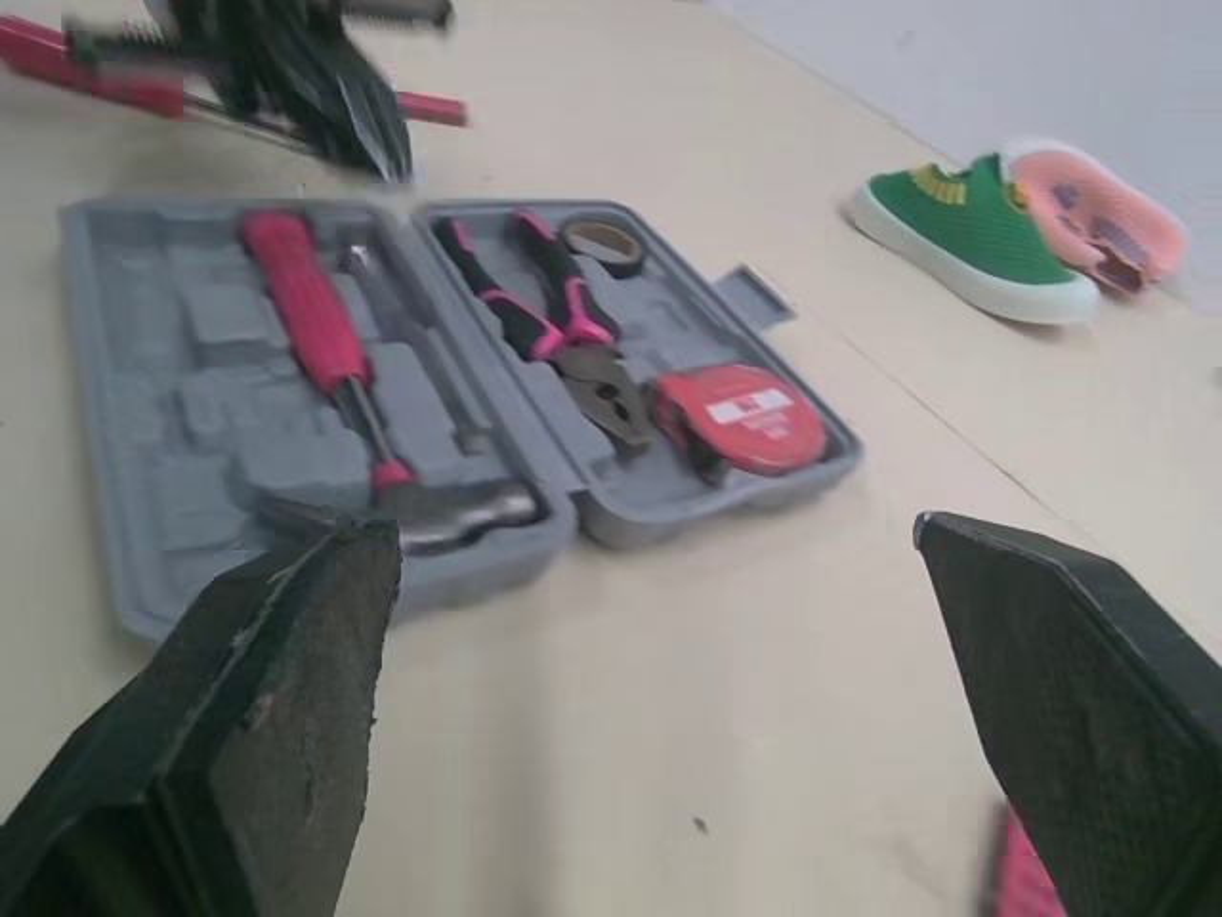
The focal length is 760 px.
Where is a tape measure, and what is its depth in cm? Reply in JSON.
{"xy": [736, 415], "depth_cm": 27.7}
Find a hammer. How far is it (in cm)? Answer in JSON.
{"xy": [440, 520], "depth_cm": 21.4}
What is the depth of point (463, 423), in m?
0.252
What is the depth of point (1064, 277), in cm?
45.5
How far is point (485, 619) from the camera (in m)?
0.213
